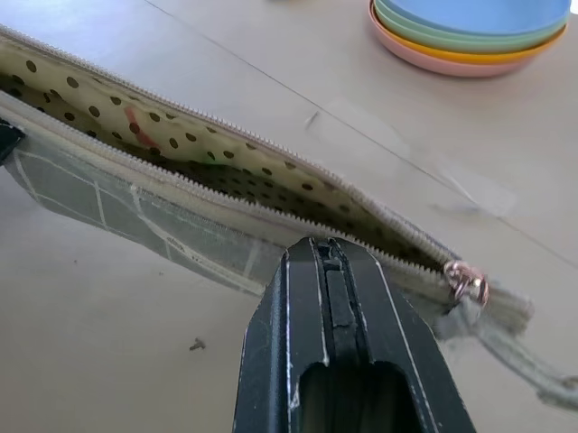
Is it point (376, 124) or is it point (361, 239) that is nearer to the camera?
point (361, 239)

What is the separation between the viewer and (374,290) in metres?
0.068

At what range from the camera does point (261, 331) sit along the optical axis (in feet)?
0.204

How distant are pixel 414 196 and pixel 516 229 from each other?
75 millimetres

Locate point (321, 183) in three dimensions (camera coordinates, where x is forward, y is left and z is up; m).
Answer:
(0.102, -0.011, 0.009)

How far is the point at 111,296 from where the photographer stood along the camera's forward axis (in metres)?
0.211

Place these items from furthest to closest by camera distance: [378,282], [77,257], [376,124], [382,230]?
[376,124], [77,257], [382,230], [378,282]

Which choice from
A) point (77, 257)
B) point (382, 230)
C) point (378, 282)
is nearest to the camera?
point (378, 282)

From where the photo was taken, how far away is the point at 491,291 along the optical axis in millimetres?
93

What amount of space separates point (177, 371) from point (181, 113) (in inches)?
5.43

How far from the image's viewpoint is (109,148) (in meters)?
0.103

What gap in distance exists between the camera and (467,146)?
0.307 m

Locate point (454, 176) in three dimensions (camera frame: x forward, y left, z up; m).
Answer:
(0.286, -0.138, 0.032)

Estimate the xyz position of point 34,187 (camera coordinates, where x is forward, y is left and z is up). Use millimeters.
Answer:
(155, 110, 13)

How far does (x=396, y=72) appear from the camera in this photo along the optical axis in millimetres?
366

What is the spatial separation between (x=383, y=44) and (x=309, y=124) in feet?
0.532

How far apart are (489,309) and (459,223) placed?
18.1 centimetres

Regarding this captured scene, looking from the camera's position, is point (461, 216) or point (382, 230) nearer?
point (382, 230)

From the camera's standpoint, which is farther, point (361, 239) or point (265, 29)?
point (265, 29)

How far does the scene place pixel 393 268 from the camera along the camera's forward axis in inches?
3.54

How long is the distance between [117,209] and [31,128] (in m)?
0.039

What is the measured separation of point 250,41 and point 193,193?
13.80 inches

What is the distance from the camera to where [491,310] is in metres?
0.094
